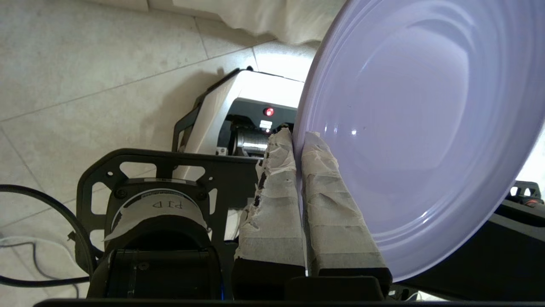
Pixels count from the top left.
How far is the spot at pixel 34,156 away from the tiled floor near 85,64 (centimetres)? The vector from the spot at pixel 34,156 to the tiled floor near 85,64 has a length of 36.3 centimetres.
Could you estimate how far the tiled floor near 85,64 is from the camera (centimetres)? The tiled floor near 85,64 is at a depth of 92.7 centimetres.
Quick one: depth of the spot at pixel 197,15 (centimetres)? From where the picture was taken, the spot at pixel 197,15 is about 99.3 centimetres away.
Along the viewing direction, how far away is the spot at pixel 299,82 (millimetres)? Measured from the camera, the spot at pixel 299,82 is 944 millimetres away.
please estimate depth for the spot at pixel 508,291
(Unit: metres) The distance from the camera to the spot at pixel 508,291 is 0.246 metres.
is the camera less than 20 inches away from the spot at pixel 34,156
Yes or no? No
